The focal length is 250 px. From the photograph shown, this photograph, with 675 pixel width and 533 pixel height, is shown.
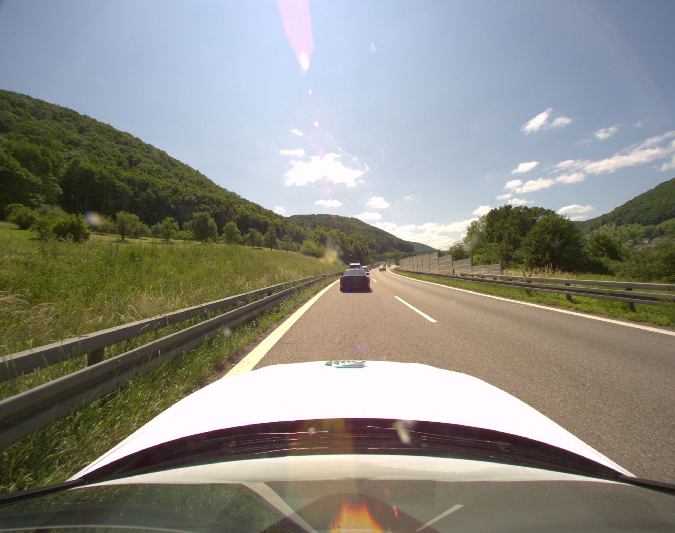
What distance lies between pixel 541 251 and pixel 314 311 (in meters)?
50.0

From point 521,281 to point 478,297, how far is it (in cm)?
228

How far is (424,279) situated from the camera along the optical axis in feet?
84.8

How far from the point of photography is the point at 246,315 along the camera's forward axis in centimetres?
580

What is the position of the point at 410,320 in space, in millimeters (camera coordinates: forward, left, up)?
(6948, -1864, -1507)

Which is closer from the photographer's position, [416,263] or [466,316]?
[466,316]

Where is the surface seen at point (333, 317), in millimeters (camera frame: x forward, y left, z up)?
(7459, 258, -1538)

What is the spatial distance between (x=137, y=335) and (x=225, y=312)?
7.46ft

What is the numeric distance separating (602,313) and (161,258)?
16.7 metres

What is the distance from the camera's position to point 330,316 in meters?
7.76

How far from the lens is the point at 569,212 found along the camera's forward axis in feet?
138

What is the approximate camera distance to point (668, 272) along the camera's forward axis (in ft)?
98.8

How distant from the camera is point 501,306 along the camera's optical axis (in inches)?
360

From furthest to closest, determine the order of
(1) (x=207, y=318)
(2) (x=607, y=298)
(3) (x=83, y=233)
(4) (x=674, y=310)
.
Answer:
(3) (x=83, y=233), (2) (x=607, y=298), (4) (x=674, y=310), (1) (x=207, y=318)

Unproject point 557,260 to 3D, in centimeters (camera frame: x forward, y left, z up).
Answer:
(4167, -3547, 67)

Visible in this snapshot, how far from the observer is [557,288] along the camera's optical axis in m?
9.56

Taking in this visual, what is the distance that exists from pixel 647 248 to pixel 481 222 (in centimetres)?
4766

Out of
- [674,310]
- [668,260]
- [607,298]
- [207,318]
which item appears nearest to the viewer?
[207,318]

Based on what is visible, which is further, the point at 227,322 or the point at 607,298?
the point at 607,298

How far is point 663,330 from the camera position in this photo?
554cm

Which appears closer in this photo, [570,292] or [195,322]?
[195,322]

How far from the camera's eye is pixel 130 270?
898cm

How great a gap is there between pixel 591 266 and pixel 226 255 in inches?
2051
